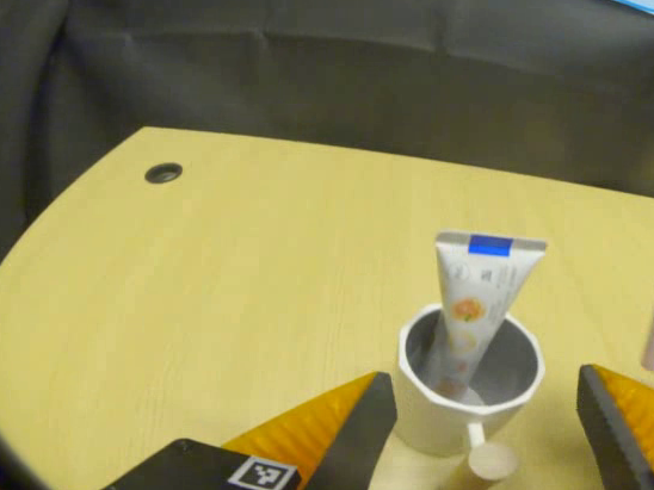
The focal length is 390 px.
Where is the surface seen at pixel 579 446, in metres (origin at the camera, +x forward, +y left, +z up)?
(0.213, -0.172, -0.190)

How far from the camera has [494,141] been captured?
0.557 metres

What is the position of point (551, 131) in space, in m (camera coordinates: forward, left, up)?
(0.514, -0.354, 0.214)

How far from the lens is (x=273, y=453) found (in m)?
0.097

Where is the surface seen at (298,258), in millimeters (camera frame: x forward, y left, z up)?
(401, 30, -15)

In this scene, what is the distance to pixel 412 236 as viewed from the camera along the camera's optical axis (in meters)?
0.442

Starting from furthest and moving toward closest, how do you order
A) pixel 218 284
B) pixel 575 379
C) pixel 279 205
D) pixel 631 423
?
1. pixel 279 205
2. pixel 218 284
3. pixel 575 379
4. pixel 631 423

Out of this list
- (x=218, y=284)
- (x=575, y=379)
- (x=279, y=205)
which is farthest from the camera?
(x=279, y=205)

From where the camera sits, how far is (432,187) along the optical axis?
536mm

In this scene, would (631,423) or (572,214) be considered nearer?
(631,423)

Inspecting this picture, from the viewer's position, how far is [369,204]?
49.3 cm

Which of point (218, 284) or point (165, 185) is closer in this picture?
point (218, 284)

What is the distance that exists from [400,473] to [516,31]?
62.4 cm

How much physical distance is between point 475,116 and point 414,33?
0.182 m

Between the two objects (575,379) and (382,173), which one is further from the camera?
(382,173)

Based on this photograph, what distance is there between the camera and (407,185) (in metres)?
0.539

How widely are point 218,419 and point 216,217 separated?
0.872ft

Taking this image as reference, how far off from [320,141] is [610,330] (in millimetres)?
553

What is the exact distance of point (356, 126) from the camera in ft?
2.017

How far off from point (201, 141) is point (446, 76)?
432 millimetres

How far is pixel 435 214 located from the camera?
0.482m

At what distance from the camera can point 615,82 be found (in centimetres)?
42.1

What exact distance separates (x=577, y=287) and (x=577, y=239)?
0.384ft
